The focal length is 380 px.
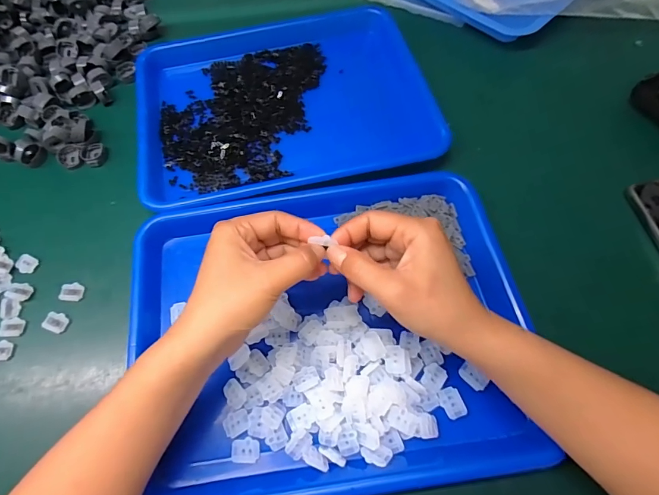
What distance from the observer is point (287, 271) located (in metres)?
0.24

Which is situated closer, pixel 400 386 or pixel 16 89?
pixel 400 386

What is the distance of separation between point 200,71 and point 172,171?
0.507 feet

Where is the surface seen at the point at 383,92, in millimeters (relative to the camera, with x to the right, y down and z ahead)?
(62, -182, 446)

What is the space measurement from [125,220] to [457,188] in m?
0.34

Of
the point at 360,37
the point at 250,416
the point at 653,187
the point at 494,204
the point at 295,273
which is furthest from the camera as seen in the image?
the point at 494,204

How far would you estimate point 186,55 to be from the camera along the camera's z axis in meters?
0.46

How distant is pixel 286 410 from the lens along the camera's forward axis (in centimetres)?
31.7

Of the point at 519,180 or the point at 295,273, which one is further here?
the point at 519,180

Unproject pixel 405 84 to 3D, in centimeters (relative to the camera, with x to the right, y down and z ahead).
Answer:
(8.6, -18.9, 44.2)

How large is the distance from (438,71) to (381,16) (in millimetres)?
234

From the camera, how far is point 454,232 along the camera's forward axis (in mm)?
383

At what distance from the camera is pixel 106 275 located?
36.0cm

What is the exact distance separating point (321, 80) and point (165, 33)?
0.808 ft

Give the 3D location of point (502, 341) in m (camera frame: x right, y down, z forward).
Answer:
(0.105, 0.057, 0.259)

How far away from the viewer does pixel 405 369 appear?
0.33 m

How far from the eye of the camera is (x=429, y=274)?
0.25 m

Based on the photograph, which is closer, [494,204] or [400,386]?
[400,386]

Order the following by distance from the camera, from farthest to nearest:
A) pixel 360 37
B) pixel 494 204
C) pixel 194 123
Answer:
1. pixel 494 204
2. pixel 360 37
3. pixel 194 123

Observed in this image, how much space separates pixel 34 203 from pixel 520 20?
1.978 feet

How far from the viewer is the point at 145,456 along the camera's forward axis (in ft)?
0.81

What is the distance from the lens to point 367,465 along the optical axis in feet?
1.01

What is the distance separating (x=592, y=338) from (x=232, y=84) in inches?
23.81
